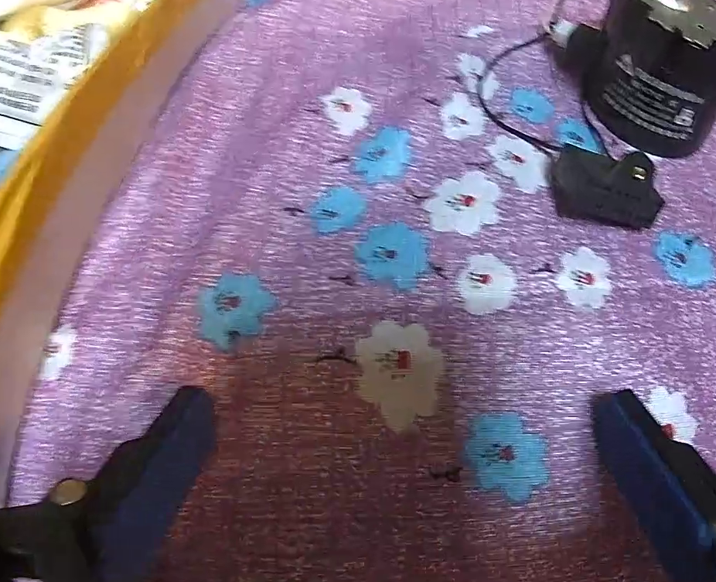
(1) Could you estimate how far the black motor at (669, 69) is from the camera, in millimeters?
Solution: 118 millimeters
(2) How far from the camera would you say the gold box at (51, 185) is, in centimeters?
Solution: 11.6 centimeters
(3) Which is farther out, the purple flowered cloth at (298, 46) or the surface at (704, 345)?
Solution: the purple flowered cloth at (298, 46)
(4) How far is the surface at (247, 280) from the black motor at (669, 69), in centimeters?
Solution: 14.9 centimeters
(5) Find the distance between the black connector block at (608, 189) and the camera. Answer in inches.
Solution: 4.9 inches
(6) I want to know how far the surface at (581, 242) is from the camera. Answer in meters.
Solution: 0.130 meters
